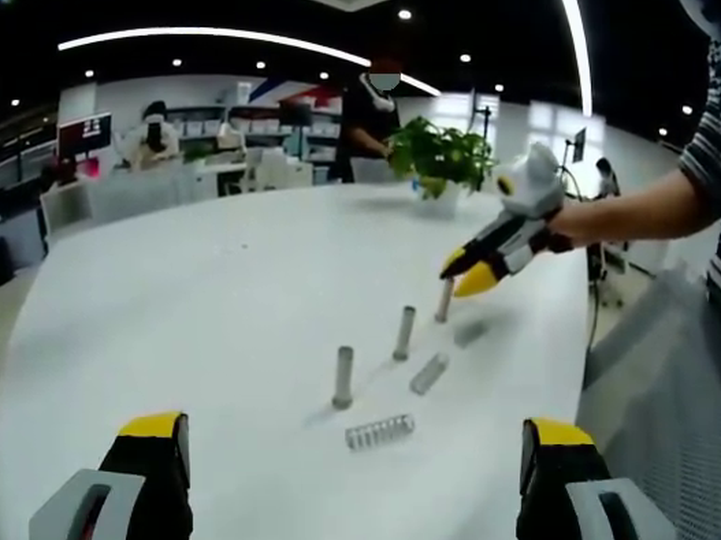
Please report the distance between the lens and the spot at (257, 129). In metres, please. 4.208
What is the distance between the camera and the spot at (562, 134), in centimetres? 334.0
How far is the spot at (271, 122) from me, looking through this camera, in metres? 4.290
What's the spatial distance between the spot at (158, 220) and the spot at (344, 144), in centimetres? 111.6
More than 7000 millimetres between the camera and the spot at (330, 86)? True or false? false
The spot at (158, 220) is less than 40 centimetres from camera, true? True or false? false
